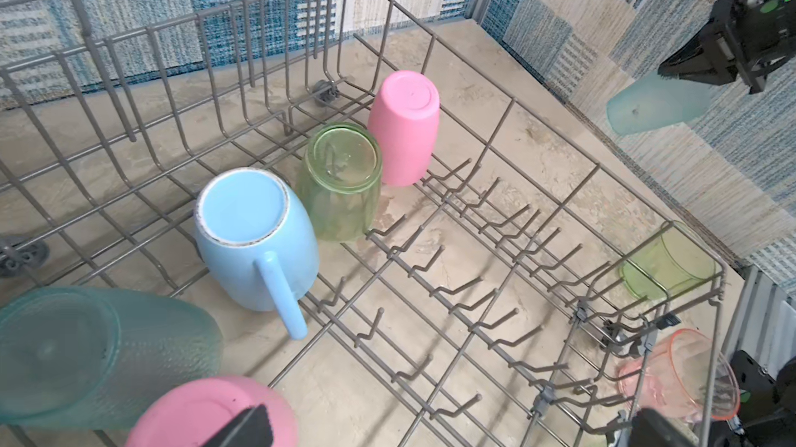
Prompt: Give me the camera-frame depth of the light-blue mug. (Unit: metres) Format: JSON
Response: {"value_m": 0.244}

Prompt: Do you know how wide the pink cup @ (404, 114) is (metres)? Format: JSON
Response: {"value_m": 0.071}

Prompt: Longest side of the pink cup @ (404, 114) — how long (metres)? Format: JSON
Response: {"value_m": 0.118}

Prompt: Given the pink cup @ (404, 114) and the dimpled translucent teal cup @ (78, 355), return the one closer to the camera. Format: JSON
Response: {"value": "dimpled translucent teal cup"}

